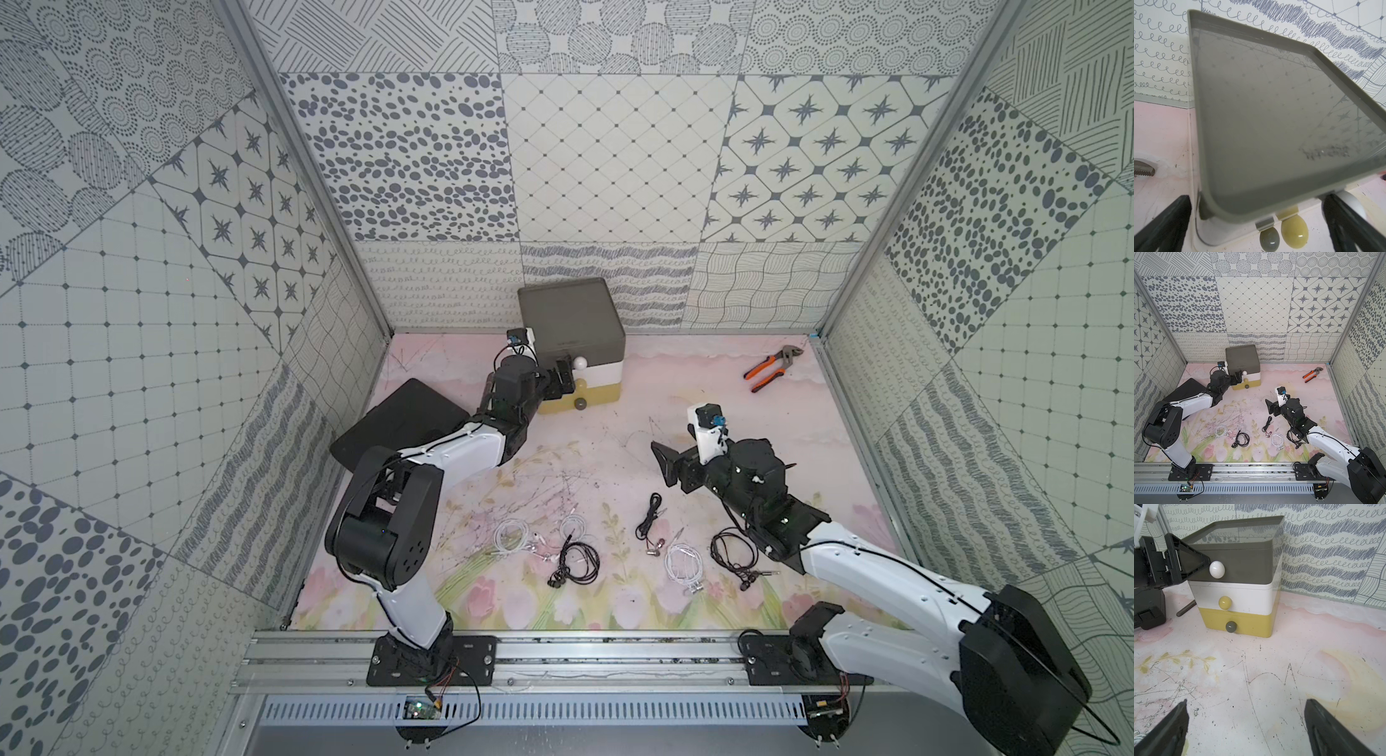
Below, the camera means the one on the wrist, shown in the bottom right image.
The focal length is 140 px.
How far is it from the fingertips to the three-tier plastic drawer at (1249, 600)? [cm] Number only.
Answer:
23.5
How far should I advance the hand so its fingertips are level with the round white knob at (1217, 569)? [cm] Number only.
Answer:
21.1
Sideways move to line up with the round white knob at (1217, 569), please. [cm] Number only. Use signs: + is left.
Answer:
5.4
